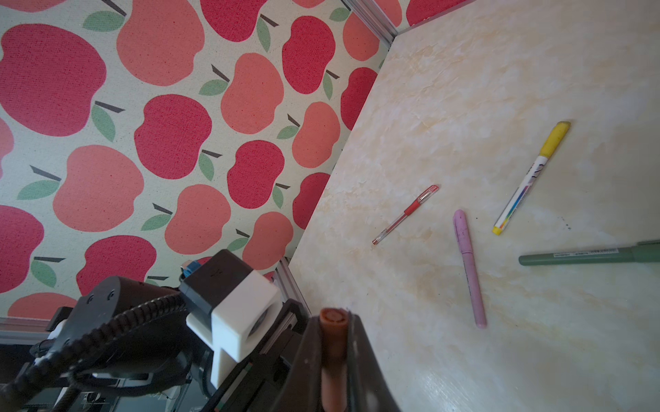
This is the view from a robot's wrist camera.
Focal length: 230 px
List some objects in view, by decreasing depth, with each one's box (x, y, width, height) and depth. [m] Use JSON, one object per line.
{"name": "pink pen", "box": [453, 209, 33, 120], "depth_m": 0.321}
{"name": "yellow and white marker", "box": [492, 121, 79, 114], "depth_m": 0.266}

